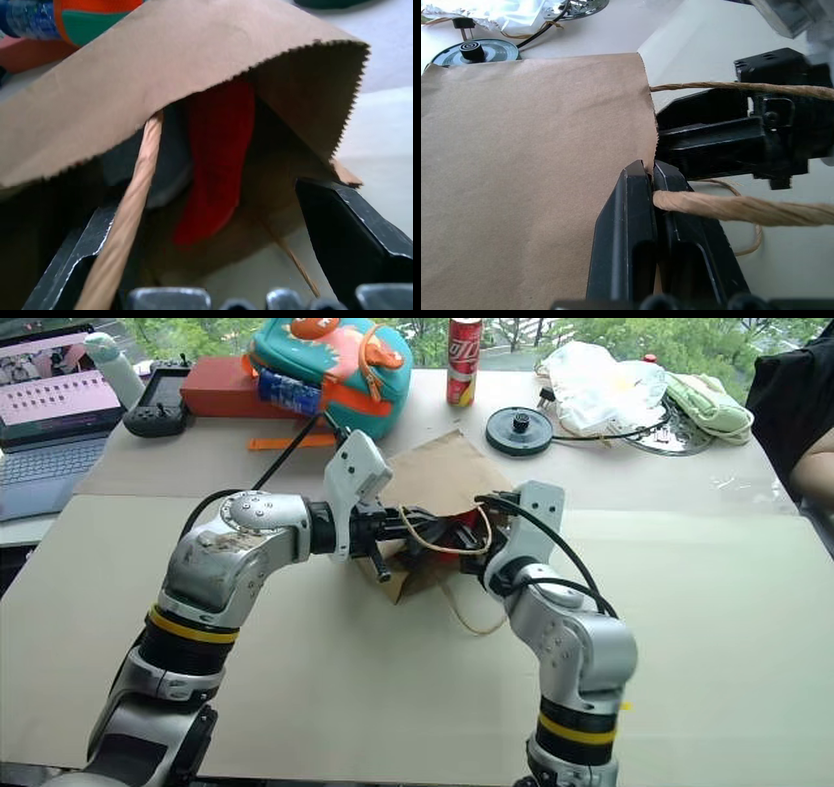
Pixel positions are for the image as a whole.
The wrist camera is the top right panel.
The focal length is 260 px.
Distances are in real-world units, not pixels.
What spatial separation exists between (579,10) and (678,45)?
0.213 metres

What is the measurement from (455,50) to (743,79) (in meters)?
0.396

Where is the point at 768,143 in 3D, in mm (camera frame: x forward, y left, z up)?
(116, -65, 5)

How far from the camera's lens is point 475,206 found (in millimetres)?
105

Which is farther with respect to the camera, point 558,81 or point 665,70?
point 665,70

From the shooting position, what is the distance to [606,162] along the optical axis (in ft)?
0.374

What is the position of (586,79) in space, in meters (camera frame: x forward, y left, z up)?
(0.152, 0.024, 0.045)

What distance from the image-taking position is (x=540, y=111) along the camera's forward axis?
0.141 metres

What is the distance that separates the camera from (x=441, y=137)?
13.2 cm

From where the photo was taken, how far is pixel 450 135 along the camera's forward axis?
0.133 m

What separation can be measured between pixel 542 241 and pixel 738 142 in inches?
3.60

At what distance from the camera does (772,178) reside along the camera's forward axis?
0.441 ft

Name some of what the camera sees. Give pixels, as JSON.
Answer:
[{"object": "cord handle", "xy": [744, 208]}]

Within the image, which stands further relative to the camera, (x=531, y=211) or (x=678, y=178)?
(x=531, y=211)

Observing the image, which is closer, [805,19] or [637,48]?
[805,19]

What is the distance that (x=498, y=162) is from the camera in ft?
0.398

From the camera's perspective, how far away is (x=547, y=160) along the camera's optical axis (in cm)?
11.9
